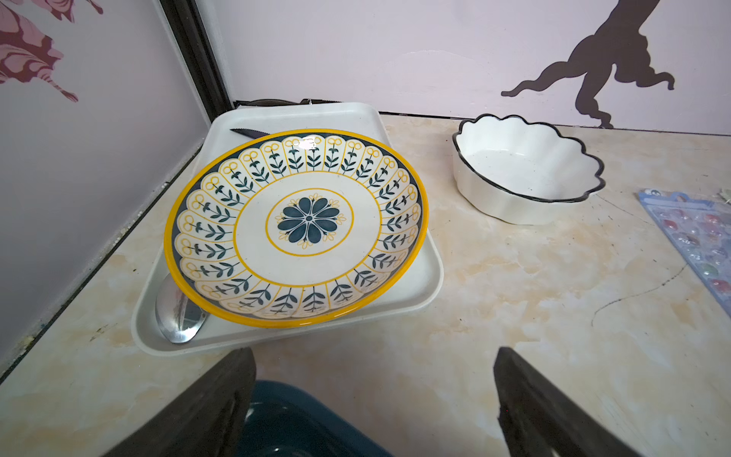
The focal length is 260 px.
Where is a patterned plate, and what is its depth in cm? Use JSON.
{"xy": [296, 226], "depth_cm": 22.5}
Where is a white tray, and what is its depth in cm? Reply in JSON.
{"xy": [364, 120], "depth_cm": 36.7}
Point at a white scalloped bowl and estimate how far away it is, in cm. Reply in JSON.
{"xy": [525, 178], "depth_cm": 28.7}
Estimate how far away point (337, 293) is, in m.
0.180
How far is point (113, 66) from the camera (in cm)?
27.5
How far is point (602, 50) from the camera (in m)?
0.351
